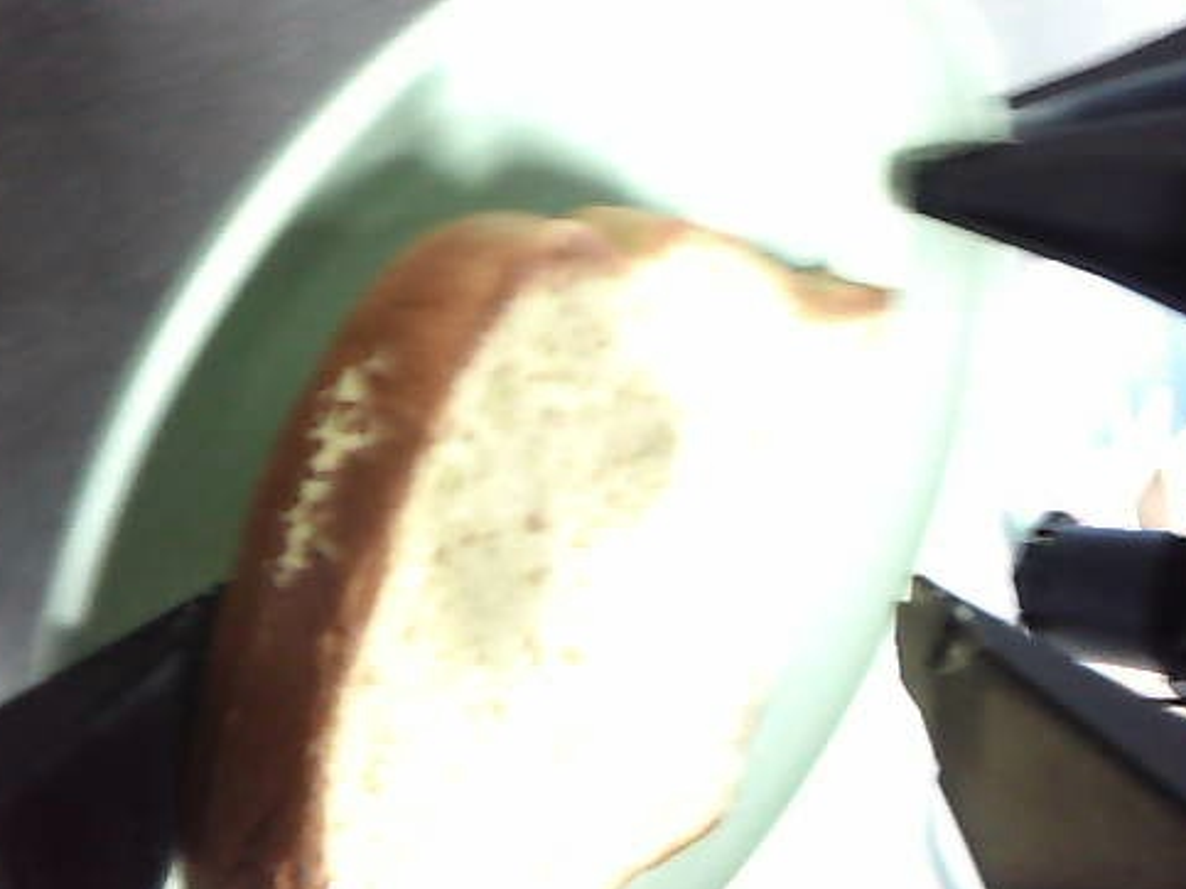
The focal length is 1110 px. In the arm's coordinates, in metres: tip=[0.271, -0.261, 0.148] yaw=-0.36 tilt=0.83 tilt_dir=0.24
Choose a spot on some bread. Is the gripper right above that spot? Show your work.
Bread: at (507, 615)
Going straight down, the gripper lands at: (570, 617)
Error right in the image ≈ -0.016 m
Error up in the image ≈ 0.003 m
Image right, in the arm's axes = (cos(yaw), sin(yaw)) = (cos(-0.36), sin(-0.36)) = (0.936, -0.352)
Image up, in the arm's axes = (-sin(yaw), cos(yaw)) = (0.352, 0.936)
Move = error right · image right + error up · image up = -0.016 · (0.936, -0.352) + 0.003 · (0.352, 0.936) = (-0.014, 0.008) m
Target = tip + move = (0.271, -0.261) + (-0.014, 0.008) = (0.257, -0.253) m
Length of the move = √((-0.014)² + 0.008²) = 0.016 m
Lined up (within 0.02 m)? 0.016 < 0.02, so yes
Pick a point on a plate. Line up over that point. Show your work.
Plate: at (750, 72)
Going straight down, the gripper lands at: (570, 617)
Error right in the image ≈ 0.047 m
Error up in the image ≈ 0.080 m
Image right, in the arm's axes = (cos(yaw), sin(yaw)) = (cos(-0.36), sin(-0.36)) = (0.936, -0.352)
Image up, in the arm's axes = (-sin(yaw), cos(yaw)) = (0.352, 0.936)
Move = error right · image right + error up · image up = 0.047 · (0.936, -0.352) + 0.080 · (0.352, 0.936) = (0.072, 0.058) m
Target = tip + move = (0.271, -0.261) + (0.072, 0.058) = (0.343, -0.203) m
Length of the move = √(0.072² + 0.058²) = 0.092 m
Lined up to begin with (within 0.02 m)? 0.092 ≥ 0.02, so no
